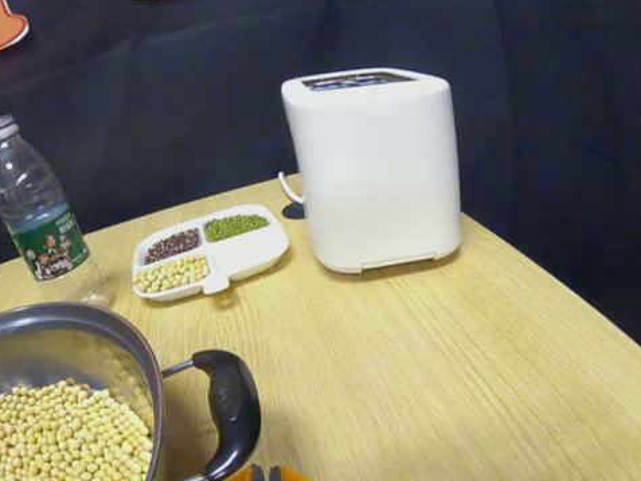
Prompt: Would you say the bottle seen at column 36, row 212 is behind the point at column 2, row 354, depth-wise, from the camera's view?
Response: Yes

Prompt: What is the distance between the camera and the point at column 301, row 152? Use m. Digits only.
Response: 0.300

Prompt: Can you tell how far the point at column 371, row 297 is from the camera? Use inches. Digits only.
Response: 12.1

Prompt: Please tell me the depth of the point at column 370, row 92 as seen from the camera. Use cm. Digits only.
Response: 26.7

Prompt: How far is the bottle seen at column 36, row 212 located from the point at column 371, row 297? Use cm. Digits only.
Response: 27.0

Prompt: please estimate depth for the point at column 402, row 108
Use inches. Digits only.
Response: 10.4

